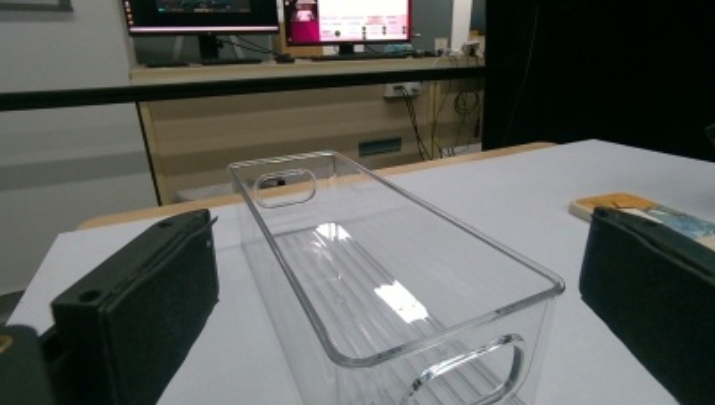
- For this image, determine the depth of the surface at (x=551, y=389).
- 7.7 in
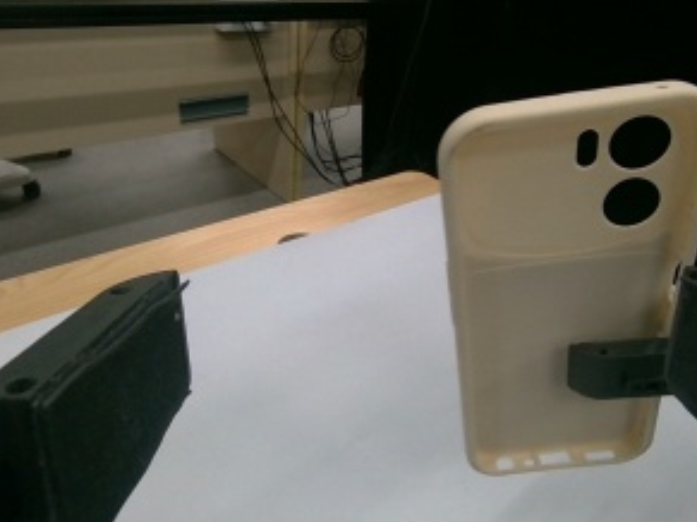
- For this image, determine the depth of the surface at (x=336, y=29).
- 65.9 in
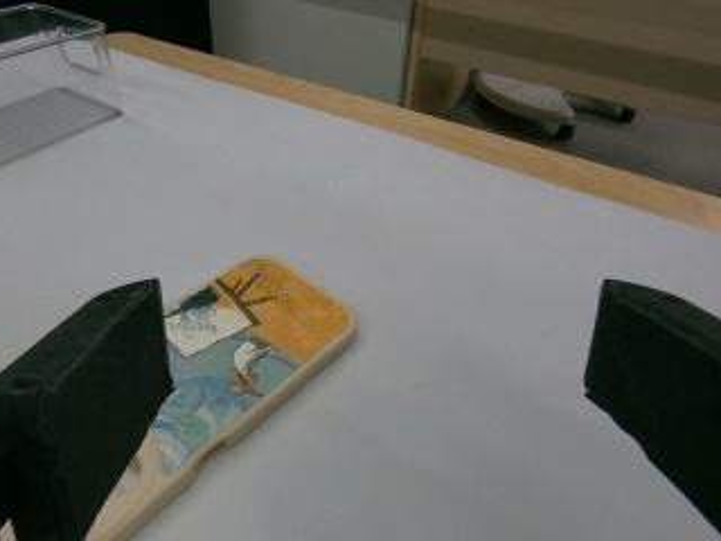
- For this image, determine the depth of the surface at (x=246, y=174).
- 14.2 in
